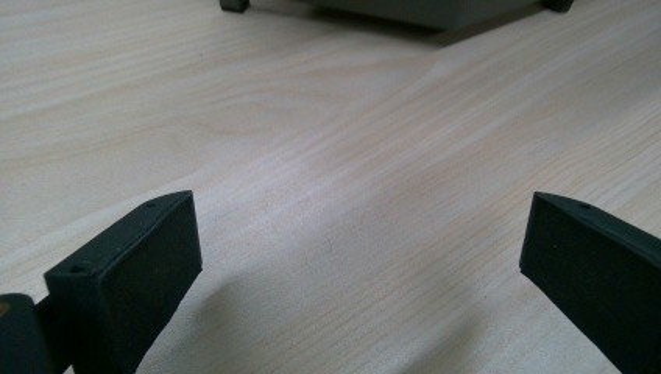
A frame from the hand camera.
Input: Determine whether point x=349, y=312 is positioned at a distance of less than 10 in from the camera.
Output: Yes.
